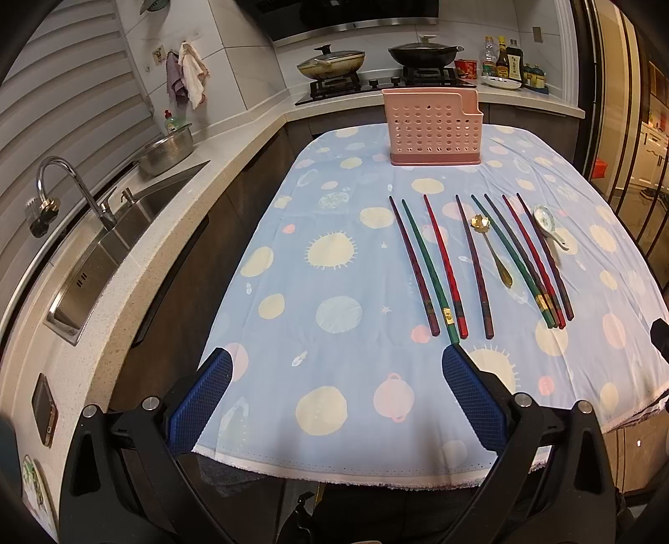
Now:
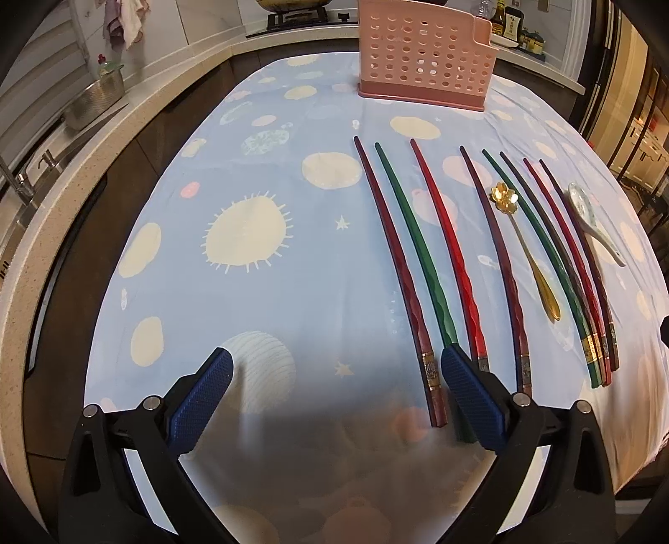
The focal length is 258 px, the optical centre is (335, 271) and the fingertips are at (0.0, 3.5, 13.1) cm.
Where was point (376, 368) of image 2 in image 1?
[401, 308]
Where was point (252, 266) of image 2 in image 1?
[337, 267]
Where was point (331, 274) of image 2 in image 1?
[379, 269]
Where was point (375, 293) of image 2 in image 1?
[401, 276]
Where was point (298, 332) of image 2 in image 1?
[362, 296]
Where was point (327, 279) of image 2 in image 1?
[377, 271]
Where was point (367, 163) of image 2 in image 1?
[397, 212]
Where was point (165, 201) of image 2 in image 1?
[272, 234]
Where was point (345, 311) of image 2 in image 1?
[386, 284]
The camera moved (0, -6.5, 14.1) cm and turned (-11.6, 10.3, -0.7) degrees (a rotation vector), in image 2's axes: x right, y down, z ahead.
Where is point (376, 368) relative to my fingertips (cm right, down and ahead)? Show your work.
Match in image 1: (401, 308)
Lens distortion: small
With the camera's turn undone = (401, 308) rotated by (11.6, -10.3, 0.7) degrees = (353, 256)
Shift in y = 256 - 368 = -112 px
Pixels from centre = 256 - 271 = -15 px
Depth = (focal length · move down - pixels from centre · move ahead) / shift = (258 · (-6.5) - (-15) · 14.1) / (-112) = (-1677 - (-211.5)) / (-112) = -1465.5 / (-112) = 13.1 cm
Right of the camera ≈ 2.2 cm
Down from the camera ≈ 5.2 cm
Offset = (right, down, depth) - fingertips = (2.2, 5.2, 13.1) - (0.0, 3.5, 13.1) = (2.2, 1.7, 0.0) cm
Between the fingers? maybe
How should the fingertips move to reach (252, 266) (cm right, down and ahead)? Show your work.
Match in image 1: (337, 267)
Lens distortion: small
With the camera's turn undone = (337, 267) rotated by (11.6, -10.3, 0.7) degrees = (290, 213)
Shift in y = 213 - 266 = -53 px
Pixels from centre = 213 - 271 = -58 px
Depth = (focal length · move down - pixels from centre · move ahead) / shift = (258 · (-6.5) - (-58) · 14.1) / (-53) = (-1677 - (-817.8)) / (-53) = -859.2 / (-53) = 16.2 cm
Right of the camera ≈ -5.4 cm
Down from the camera ≈ -0.3 cm
Offset = (right, down, depth) - fingertips = (-5.4, -0.3, 16.2) - (0.0, 3.5, 13.1) = (-5.4, -3.8, 3.1) cm
Between the fingers? no
